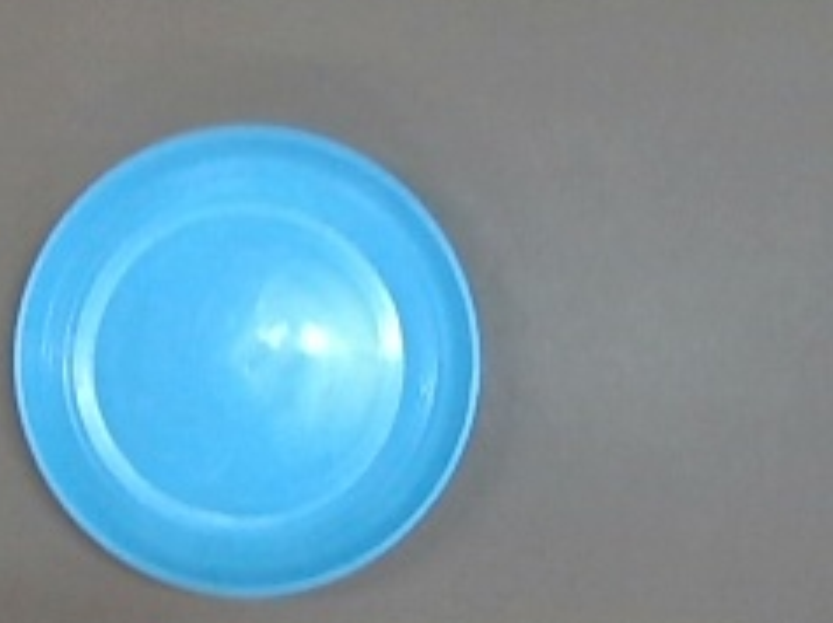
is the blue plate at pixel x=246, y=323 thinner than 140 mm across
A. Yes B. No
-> B.
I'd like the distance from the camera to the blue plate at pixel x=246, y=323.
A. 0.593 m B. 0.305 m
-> A.
